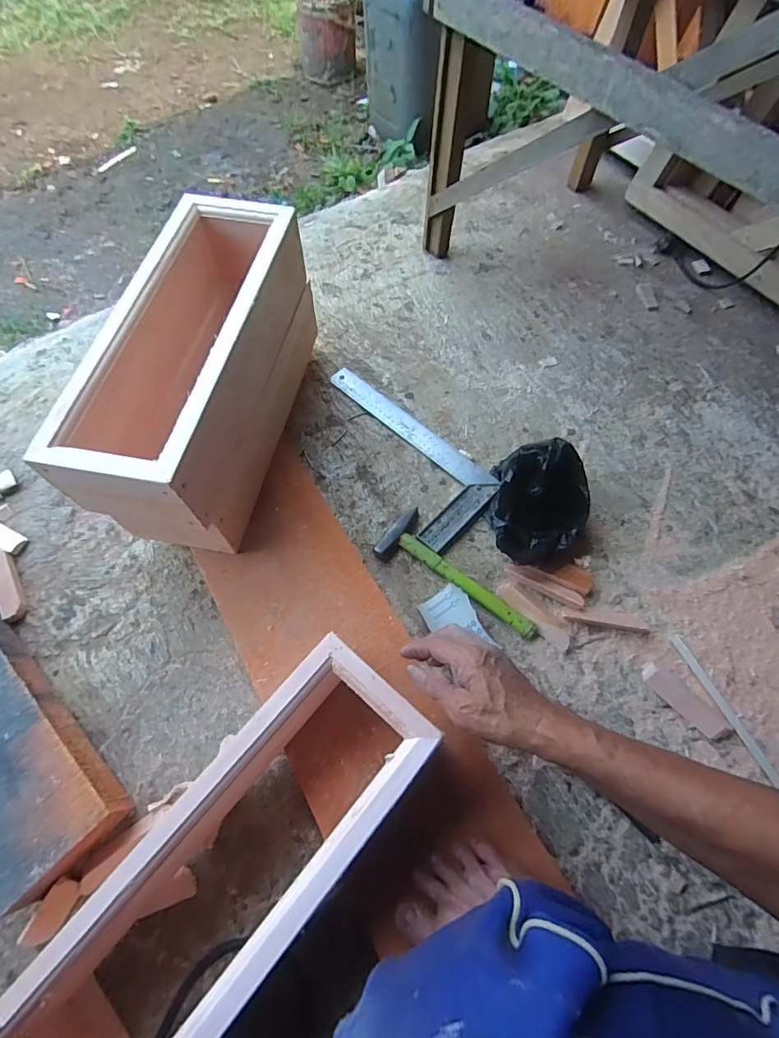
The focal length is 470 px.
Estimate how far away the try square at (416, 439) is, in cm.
74.7
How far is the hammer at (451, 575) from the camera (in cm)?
64.4
